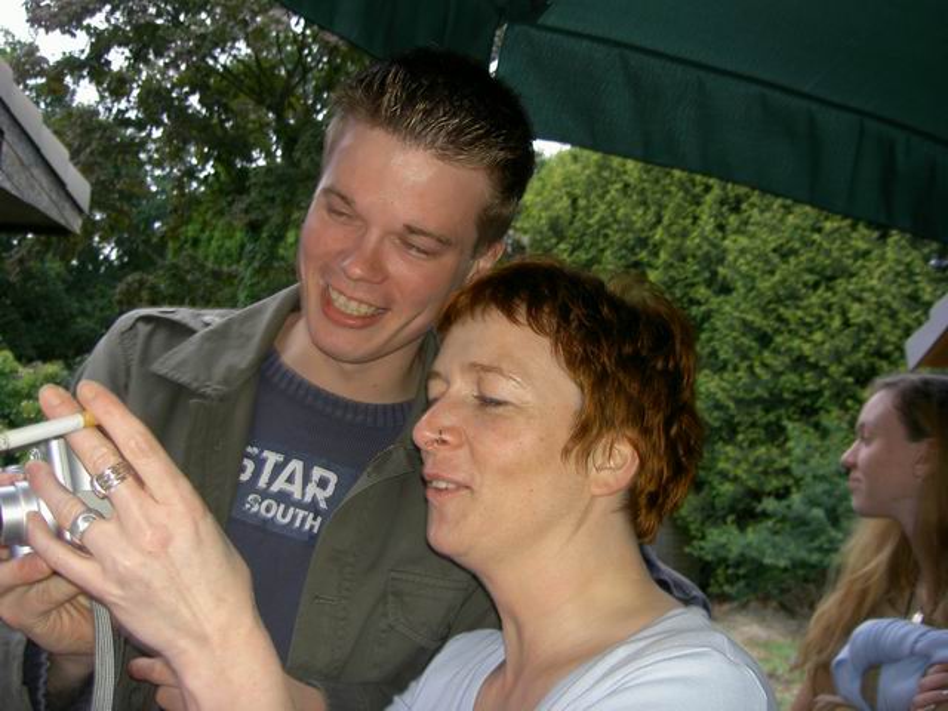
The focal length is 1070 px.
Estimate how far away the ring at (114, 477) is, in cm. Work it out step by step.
Endpoints: (93, 492), (127, 463)
Actual size ≈ 2.4 cm
Size in the image = sqrt((127 - 93)^2 + (492 - 463)^2) = 45 px
Distance from the camera = focal length * actual size / size in the image = 1070 * 2.4 / 45 = 57.1 cm
